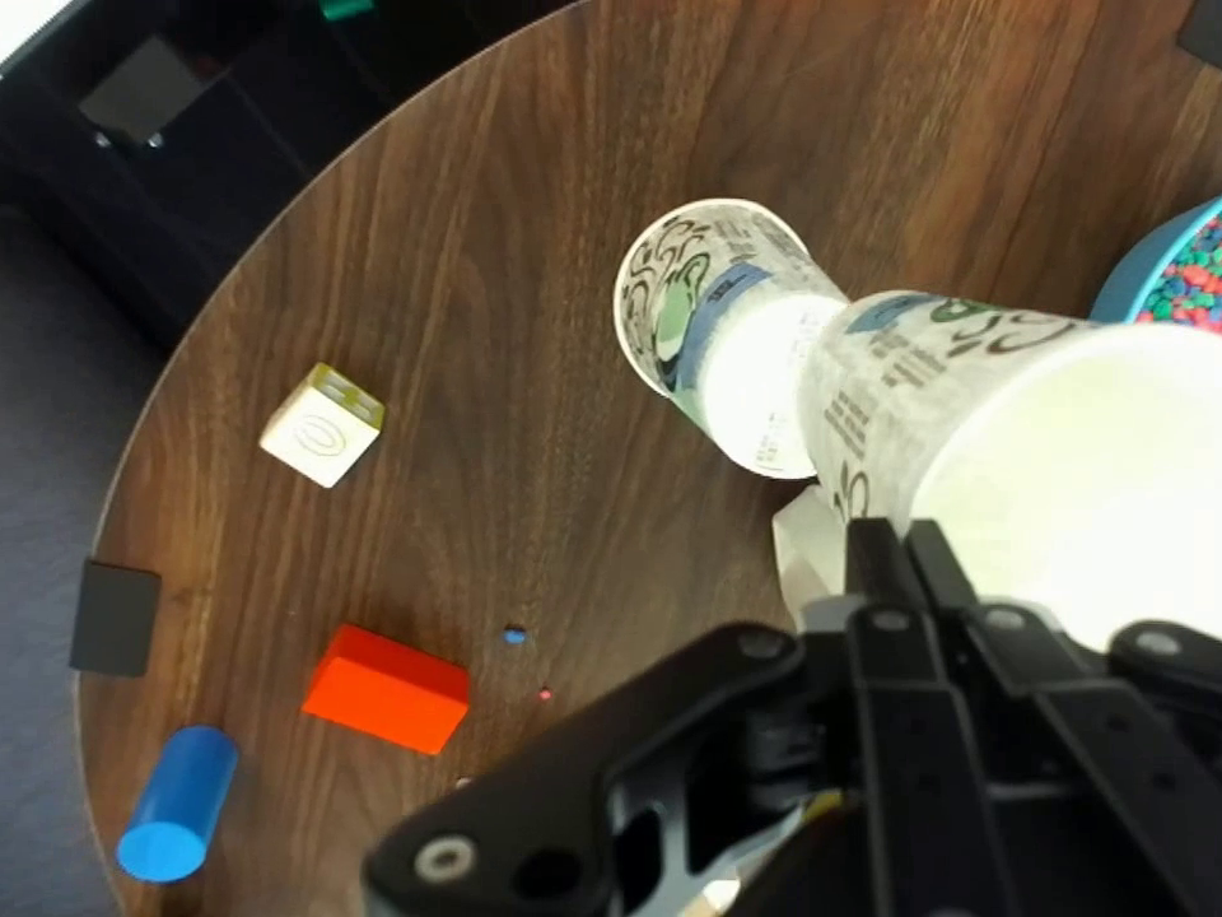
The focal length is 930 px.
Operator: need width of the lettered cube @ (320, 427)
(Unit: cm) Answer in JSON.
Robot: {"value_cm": 3.3}
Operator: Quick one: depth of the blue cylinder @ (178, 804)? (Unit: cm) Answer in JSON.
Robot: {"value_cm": 36.8}
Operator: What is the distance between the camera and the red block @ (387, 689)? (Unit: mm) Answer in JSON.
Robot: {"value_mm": 393}
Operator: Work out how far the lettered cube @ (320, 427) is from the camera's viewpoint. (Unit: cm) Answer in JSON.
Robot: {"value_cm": 34.6}
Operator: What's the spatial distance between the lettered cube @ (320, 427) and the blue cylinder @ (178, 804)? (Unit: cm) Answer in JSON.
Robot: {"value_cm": 16.3}
